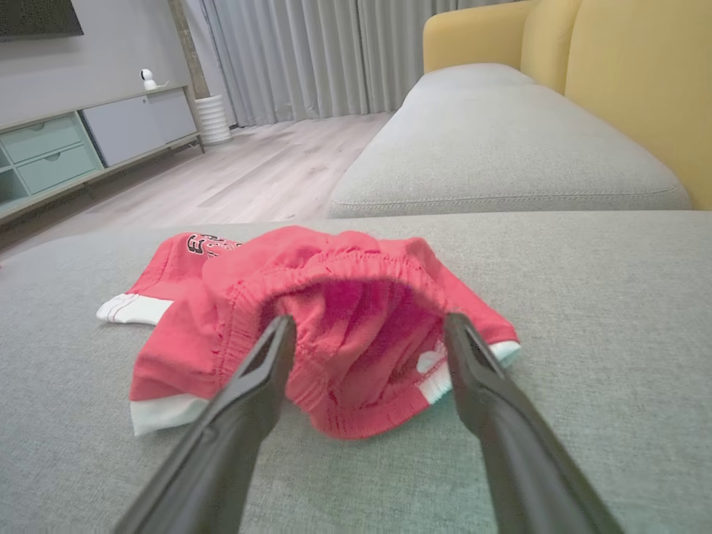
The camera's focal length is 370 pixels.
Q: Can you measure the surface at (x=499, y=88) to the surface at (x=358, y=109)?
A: 260.6 cm.
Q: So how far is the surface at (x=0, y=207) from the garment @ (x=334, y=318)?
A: 225.3 cm.
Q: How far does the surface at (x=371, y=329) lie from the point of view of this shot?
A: 16.1 cm.
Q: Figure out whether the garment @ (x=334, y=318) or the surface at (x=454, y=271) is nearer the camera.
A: The garment @ (x=334, y=318).
